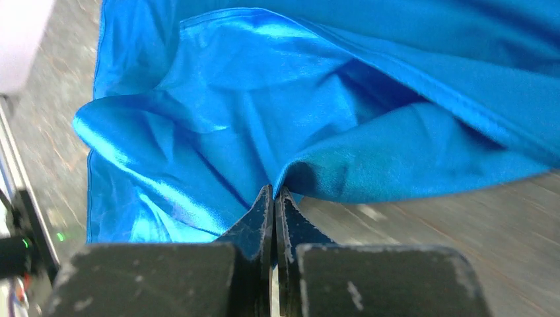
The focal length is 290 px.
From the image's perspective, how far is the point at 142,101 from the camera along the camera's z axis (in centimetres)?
23.1

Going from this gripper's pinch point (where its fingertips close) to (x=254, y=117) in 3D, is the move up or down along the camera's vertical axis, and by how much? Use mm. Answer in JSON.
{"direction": "up", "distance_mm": 46}

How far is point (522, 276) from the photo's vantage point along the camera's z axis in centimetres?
13.3

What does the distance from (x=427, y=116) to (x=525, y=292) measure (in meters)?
0.09

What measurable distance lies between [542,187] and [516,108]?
1.53 inches

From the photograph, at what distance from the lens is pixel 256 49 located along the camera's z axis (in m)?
0.21

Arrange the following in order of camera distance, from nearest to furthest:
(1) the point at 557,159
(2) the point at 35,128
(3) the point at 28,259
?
(1) the point at 557,159, (3) the point at 28,259, (2) the point at 35,128

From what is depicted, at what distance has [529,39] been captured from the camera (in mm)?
133

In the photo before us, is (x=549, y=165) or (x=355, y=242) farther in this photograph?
(x=355, y=242)

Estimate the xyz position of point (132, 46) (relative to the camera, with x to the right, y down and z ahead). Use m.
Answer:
(-0.144, -0.111, 0.279)

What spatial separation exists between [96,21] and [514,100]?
0.41 metres

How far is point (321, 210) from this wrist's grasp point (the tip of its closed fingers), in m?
0.05

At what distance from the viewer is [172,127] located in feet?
0.68

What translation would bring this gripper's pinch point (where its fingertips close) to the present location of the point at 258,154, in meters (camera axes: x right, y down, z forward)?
(-0.012, -0.020, 0.041)

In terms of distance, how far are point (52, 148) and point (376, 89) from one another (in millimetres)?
434

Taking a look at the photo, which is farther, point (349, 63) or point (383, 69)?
point (349, 63)

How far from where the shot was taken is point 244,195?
6.89 inches

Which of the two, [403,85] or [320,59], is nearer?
[403,85]

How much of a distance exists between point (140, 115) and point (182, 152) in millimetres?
46

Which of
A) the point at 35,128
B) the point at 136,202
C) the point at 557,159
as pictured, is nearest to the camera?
the point at 557,159

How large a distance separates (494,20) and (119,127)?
8.84 inches

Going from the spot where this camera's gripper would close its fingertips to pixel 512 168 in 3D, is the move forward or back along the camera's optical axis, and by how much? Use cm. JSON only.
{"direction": "back", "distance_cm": 1.8}

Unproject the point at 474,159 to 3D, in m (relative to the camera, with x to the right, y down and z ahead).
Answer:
(0.095, 0.000, 0.137)

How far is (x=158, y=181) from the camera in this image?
0.17 m

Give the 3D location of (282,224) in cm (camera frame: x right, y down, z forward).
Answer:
(0.1, 2.1, 9.3)

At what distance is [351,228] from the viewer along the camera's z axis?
17.5 centimetres

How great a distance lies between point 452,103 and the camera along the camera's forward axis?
13.6 cm
